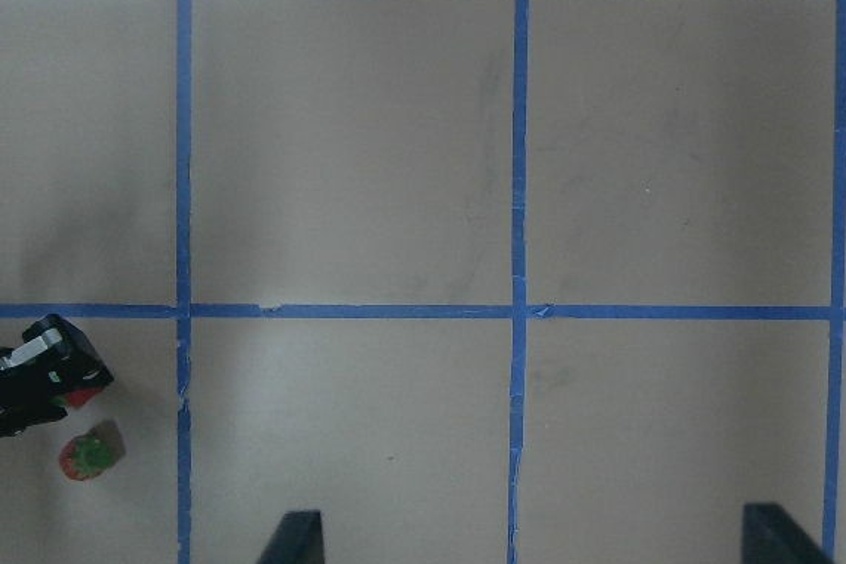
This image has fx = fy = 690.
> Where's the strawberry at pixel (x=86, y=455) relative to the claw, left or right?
left
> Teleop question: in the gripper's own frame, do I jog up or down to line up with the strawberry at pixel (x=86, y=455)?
down
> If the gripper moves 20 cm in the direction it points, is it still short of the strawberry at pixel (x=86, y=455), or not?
yes
